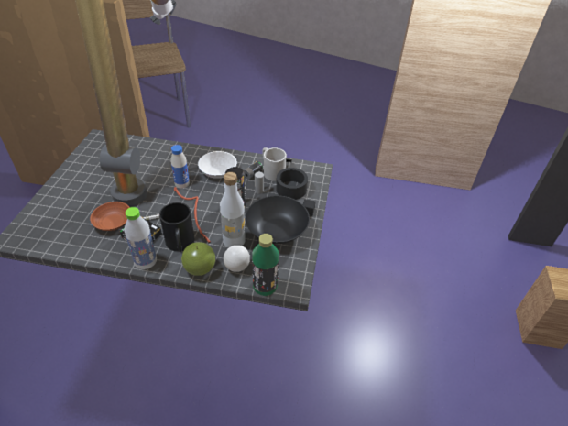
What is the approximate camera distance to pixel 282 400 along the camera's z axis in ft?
6.24

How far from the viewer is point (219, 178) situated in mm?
1410

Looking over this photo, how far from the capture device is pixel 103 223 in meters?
1.27

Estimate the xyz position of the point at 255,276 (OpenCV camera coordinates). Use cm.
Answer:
(-6.9, 15.0, 109.1)

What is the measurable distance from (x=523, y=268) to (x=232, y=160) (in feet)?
5.94

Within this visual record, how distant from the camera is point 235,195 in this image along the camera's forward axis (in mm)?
1120

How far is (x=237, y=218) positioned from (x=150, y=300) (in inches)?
49.35

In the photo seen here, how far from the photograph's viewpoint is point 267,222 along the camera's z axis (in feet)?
4.26

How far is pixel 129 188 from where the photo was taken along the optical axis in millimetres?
1305

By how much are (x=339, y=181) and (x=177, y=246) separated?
1812 mm

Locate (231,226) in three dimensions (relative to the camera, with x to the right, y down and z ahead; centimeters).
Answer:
(-13.5, 3.5, 117.0)

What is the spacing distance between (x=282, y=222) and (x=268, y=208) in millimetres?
58

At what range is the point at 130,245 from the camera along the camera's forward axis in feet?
3.66

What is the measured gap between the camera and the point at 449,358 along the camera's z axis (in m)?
2.05

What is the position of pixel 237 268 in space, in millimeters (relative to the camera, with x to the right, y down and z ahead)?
(-116, 139, 1143)

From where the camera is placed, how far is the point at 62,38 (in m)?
2.02

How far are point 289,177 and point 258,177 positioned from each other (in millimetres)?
123
